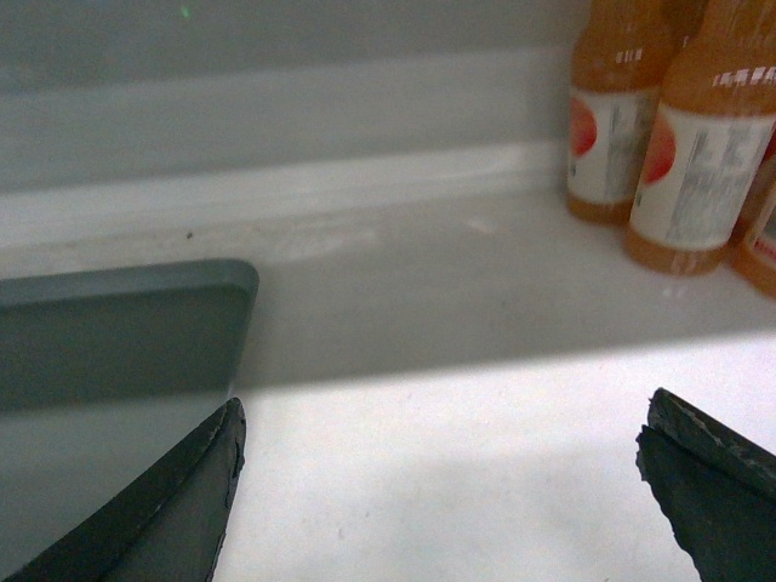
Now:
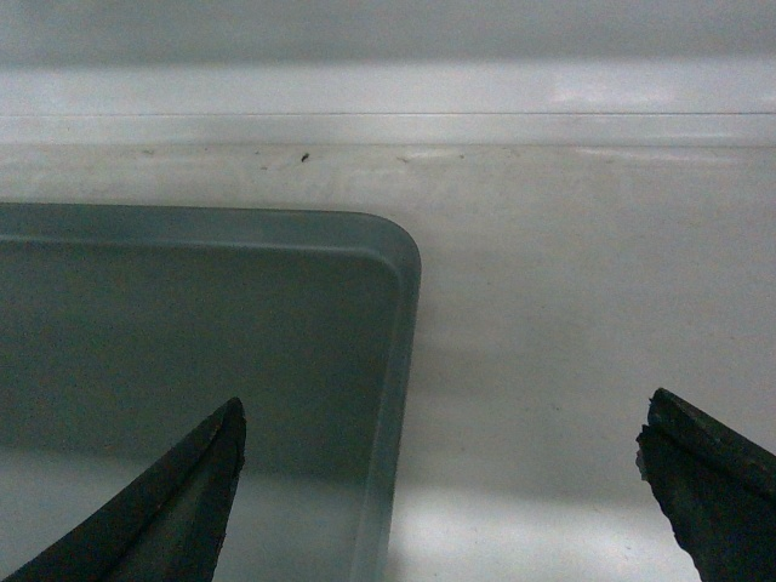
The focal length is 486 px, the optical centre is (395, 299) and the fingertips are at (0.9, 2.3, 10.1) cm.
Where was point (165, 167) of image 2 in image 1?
[84, 253]
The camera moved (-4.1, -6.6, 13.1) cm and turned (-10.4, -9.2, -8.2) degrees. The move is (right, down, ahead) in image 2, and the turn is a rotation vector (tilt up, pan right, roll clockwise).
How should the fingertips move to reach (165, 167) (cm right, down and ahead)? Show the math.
In image 1: (84, 253)
Lens distortion: small
With the camera's turn undone = (84, 253) rotated by (10.4, 9.2, 8.2) degrees = (190, 132)
Parallax in y = 132 − 167 = -35 px
Pixels from centre = 132 − 299 = -167 px
Depth = (focal length × move down − pixels from centre × move ahead) ÷ parallax = (486 × (-6.6) − (-167) × 13.1) ÷ (-35) = (-3207.6 − (-2187.7)) ÷ (-35) = -1019.9 ÷ (-35) = 29.1 cm
Right of the camera = (x − centre x) × depth ÷ focal length = (165 − 395) × 29.1 ÷ 486 = -13.8 cm
Down from the camera = (y − centre y) × depth ÷ focal length = (167 − 299) × 29.1 ÷ 486 = -7.9 cm
From the fingertips = (right, down, depth) − fingertips = (-13.8, -7.9, 29.1) − (0.9, 2.3, 10.1) = (-14.7, -10.2, 19.0) cm
If I closed now, would that point be between the fingertips? no
